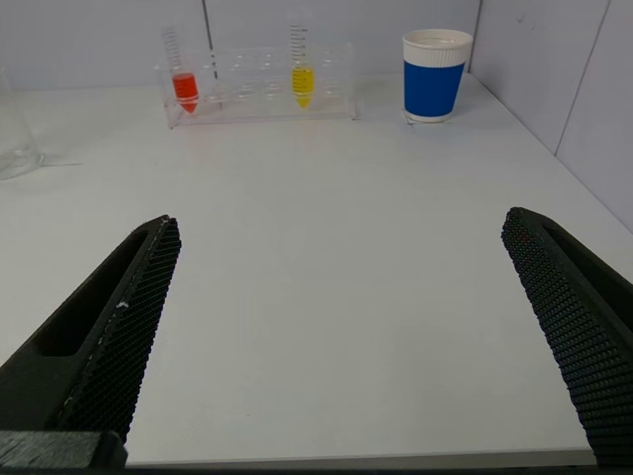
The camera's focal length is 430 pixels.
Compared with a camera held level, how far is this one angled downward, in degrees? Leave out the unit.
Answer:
37
